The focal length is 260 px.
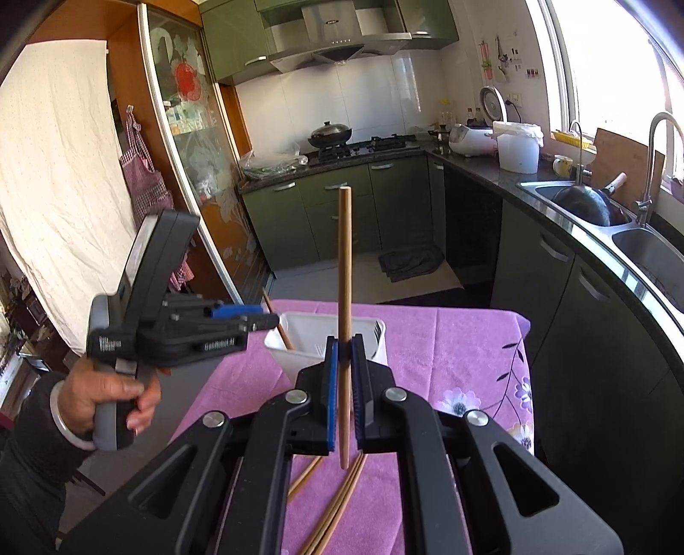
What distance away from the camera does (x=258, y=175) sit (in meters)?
1.662

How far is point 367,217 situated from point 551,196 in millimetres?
1249

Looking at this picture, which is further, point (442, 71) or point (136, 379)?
point (442, 71)

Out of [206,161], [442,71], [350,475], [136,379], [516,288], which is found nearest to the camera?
[136,379]

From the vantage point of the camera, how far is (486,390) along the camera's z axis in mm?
339

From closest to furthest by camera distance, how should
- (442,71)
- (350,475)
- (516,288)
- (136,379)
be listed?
(136,379)
(350,475)
(516,288)
(442,71)

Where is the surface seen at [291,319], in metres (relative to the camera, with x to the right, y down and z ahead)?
(-0.066, 0.051, 0.350)

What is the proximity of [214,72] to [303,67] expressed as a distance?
27.34 inches

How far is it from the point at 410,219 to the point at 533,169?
1005 mm

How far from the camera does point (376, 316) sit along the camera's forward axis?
53.0 centimetres

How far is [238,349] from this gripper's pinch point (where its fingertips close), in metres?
0.089

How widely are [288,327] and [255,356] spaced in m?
0.204

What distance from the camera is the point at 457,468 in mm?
59

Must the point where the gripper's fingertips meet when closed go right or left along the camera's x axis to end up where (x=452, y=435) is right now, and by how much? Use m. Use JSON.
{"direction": "right", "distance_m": 0.033}

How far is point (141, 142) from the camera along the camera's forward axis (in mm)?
887

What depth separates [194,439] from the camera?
57 mm

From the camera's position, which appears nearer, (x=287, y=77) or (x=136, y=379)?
(x=136, y=379)

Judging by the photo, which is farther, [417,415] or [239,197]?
[239,197]

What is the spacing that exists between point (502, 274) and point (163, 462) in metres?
1.140

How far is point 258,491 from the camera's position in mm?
44

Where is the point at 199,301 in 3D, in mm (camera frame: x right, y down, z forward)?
(-140, 19, 235)

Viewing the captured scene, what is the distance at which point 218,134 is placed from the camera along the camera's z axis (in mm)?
1422

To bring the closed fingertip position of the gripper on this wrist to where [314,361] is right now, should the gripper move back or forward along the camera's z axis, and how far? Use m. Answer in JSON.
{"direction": "forward", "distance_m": 0.160}

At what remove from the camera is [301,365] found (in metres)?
0.307

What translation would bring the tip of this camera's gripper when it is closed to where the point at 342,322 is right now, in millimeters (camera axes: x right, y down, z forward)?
(0, -18, -8)

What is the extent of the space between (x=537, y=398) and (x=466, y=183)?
971 millimetres

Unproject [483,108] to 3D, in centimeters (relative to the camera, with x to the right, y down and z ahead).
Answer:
(84.7, -102.5, 112.6)
